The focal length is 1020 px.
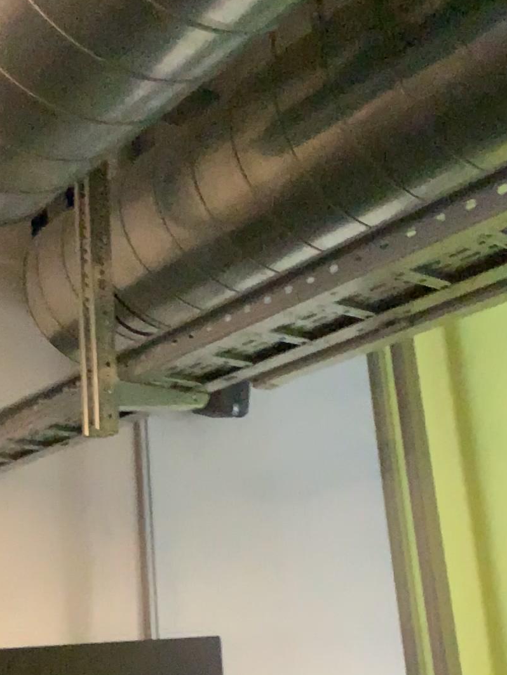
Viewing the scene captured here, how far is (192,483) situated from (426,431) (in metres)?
1.21

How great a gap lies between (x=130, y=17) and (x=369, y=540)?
2851 mm

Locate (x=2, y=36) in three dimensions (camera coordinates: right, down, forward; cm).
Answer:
(-31, -37, 126)

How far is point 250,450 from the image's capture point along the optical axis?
3.49 meters

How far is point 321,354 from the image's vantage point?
1.81 m

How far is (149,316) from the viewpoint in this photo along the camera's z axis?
2.14 metres

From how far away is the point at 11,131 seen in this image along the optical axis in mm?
1382

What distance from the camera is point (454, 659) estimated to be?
208 cm

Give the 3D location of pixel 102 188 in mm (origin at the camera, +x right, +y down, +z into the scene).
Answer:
(-306, -301, 2057)

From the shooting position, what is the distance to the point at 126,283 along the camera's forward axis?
6.62ft

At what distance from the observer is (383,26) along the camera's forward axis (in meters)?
1.61

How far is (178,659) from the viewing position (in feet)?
7.66

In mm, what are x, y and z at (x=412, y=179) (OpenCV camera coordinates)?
(251, -251, 1637)

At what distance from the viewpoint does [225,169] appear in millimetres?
1872
